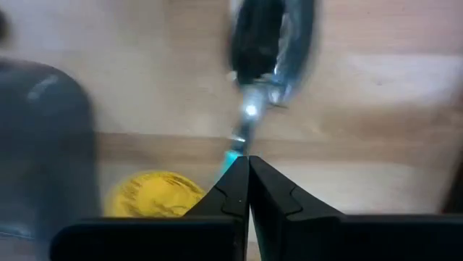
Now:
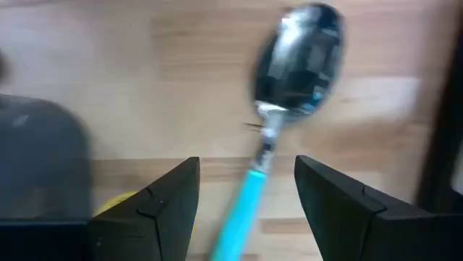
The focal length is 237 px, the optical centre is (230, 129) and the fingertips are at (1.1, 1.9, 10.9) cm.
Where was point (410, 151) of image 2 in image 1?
[450, 144]
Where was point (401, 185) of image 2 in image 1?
[430, 181]
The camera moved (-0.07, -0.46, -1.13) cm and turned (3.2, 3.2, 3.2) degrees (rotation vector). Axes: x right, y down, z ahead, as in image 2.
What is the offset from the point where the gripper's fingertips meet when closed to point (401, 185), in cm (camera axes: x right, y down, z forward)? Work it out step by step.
In image 1: (430, 181)
Lens distortion: small, but there's too little parallax to triangulate reliably
Estimated depth ~ 14.5 cm
Right of the camera ~ 10.6 cm
Down from the camera ~ 3.5 cm
Offset = (right, down, depth) - fingertips = (10.6, 3.5, 14.5) - (1.1, 1.9, 10.9) = (9.5, 1.6, 3.6) cm
Would the fingertips close on that exact spot? no
